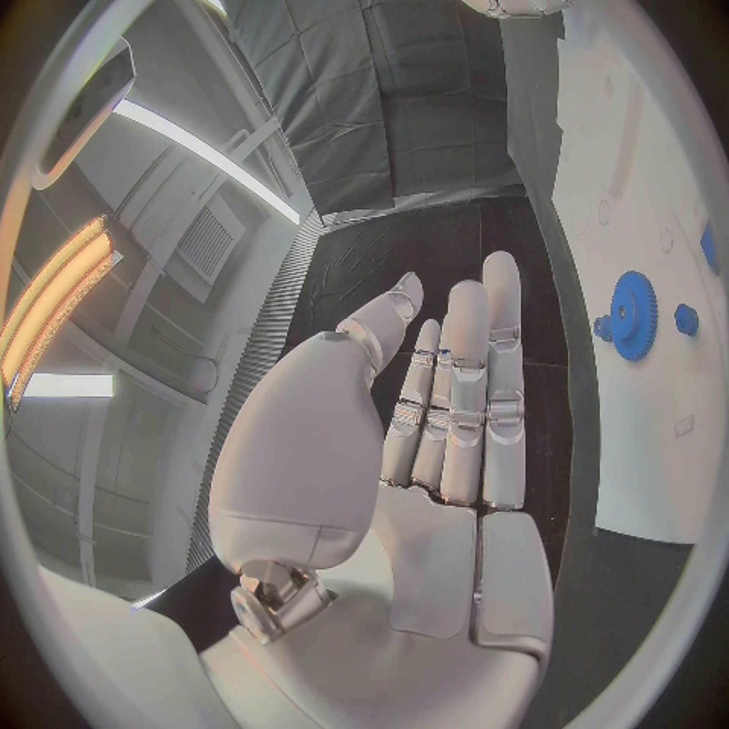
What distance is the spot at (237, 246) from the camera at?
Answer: About 1.48 m
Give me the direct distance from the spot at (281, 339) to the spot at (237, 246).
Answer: About 1.07 m
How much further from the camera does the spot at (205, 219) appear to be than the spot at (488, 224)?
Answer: About 0.35 m
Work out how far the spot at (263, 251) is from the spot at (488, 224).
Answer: About 1.69 m
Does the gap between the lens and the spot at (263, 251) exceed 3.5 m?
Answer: No
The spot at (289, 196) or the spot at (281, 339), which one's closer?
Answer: The spot at (281, 339)
